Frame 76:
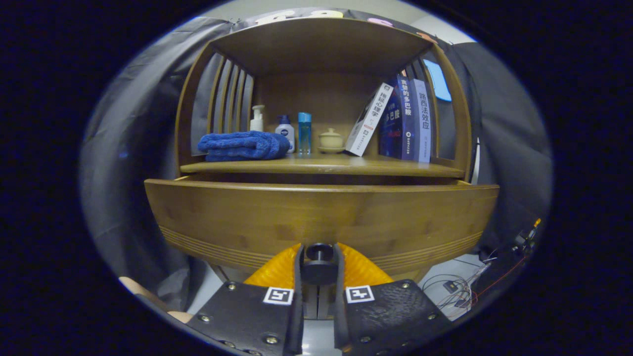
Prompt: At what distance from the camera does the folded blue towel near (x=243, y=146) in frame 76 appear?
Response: 10.3 inches from the camera.

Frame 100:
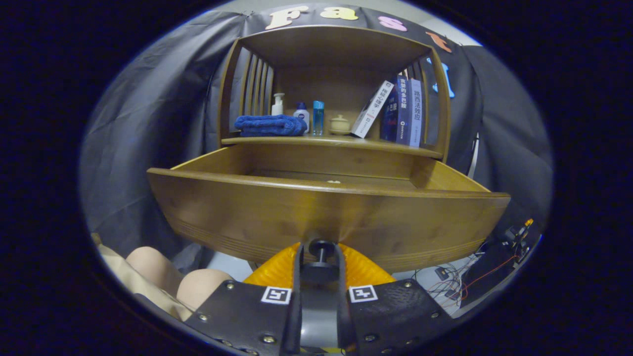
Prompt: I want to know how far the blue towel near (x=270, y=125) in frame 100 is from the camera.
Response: Roughly 13.8 inches from the viewpoint.

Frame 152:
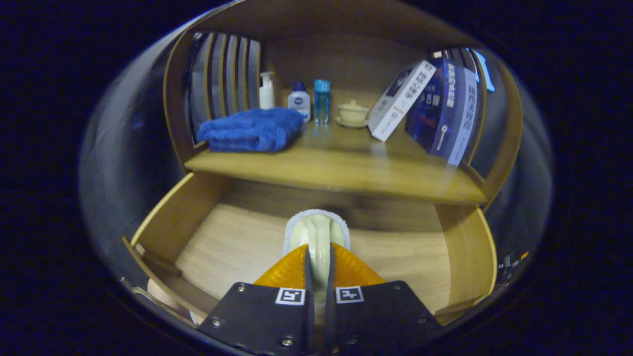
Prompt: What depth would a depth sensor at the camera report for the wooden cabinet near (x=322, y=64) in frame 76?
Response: 15.4 inches or so.

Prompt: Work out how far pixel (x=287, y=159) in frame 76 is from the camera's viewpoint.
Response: Close to 11.7 inches.

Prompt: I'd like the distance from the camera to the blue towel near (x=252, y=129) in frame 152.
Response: Around 8.4 inches.

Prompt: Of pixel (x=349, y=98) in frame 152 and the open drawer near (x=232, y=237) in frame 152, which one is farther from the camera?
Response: Pixel (x=349, y=98) in frame 152 is further away.

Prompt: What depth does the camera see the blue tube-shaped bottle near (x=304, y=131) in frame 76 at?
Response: Depth: 17.4 inches.

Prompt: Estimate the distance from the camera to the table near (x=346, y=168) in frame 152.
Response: 8.4 inches, roughly.

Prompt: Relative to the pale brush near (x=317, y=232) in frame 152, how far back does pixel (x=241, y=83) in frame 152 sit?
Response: Something like 6.2 inches.

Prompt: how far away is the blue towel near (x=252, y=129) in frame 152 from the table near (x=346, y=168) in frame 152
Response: My estimate is 6.0 inches.

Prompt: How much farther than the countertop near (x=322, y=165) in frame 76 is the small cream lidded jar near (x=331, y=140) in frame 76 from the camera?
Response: Estimated 8.4 inches.

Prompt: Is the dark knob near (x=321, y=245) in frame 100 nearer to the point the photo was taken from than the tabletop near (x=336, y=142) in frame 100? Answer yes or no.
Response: Yes

